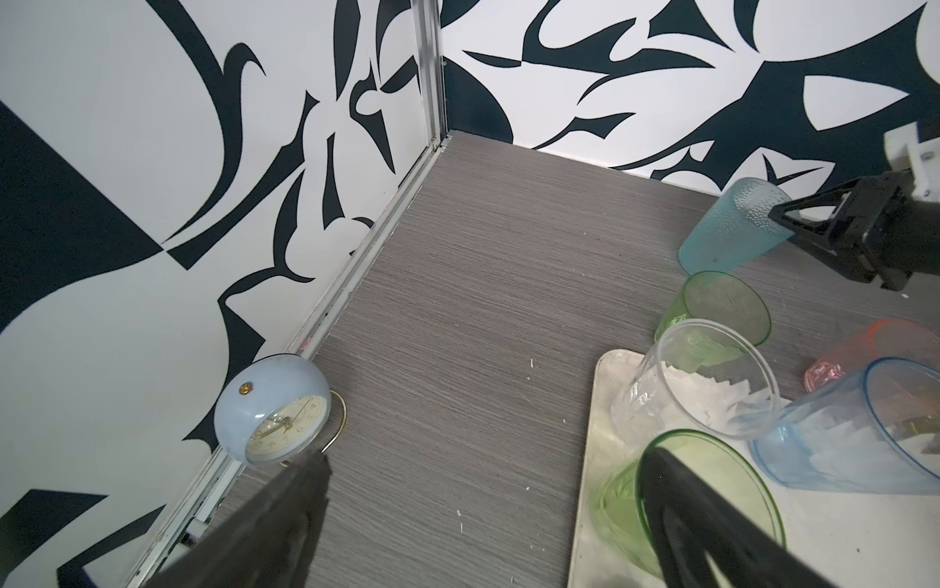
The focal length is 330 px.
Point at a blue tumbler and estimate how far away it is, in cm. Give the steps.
Pixel: (736, 233)
Edge pixels: (717, 201), (752, 258)
Apparent size = sqrt((752 - 717)^2 + (258 - 201)^2) = 67 px
Physical size ≈ 7.5 cm
Distance = focal length * physical size / apparent size = 330 * 7.5 / 67 = 36.9 cm
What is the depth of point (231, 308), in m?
0.34
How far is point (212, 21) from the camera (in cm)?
26.1
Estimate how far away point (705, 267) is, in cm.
42.9
